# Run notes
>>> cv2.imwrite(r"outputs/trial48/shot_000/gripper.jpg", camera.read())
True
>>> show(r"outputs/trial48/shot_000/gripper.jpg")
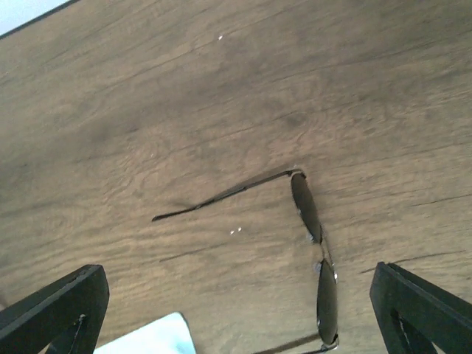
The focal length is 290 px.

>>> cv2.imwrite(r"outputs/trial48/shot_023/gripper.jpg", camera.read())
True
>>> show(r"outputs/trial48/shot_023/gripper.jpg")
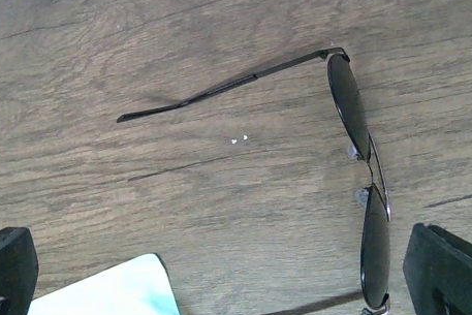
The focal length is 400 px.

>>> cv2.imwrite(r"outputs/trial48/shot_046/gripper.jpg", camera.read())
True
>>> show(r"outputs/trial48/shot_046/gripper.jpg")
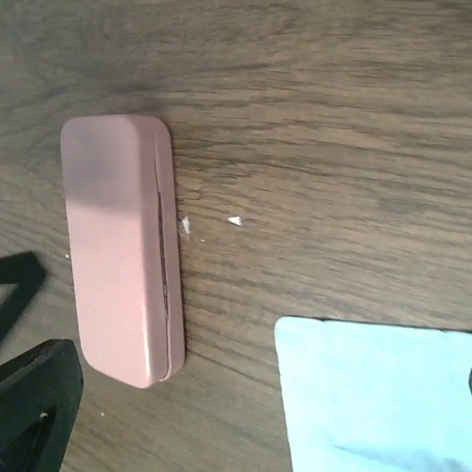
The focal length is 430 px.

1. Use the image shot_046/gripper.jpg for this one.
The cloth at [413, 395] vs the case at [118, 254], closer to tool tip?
the cloth
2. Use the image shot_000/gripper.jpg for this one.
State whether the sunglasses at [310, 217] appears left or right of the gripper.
right
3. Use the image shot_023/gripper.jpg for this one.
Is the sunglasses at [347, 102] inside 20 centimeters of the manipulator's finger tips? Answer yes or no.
yes
